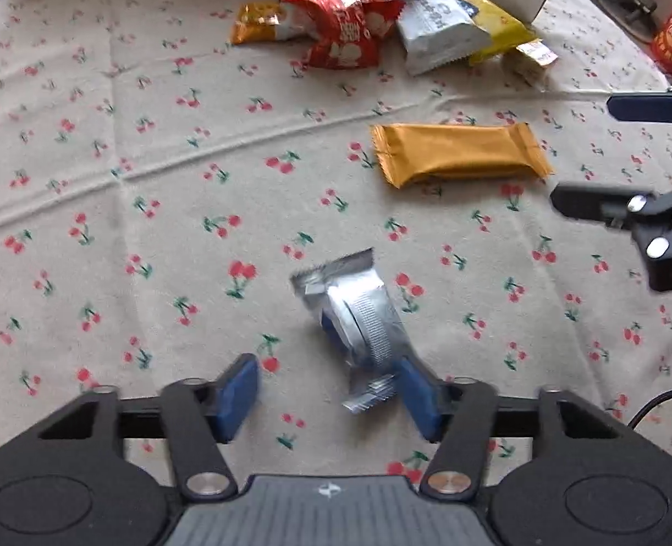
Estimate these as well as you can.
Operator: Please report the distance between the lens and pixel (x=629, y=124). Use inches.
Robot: 11 inches
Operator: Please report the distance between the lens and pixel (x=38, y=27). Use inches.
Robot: 9 inches
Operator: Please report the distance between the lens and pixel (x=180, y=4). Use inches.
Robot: 10 inches
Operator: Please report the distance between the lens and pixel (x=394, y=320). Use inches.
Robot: 6 inches
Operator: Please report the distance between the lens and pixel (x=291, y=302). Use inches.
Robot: 7 inches
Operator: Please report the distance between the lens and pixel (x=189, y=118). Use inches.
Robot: 8 inches
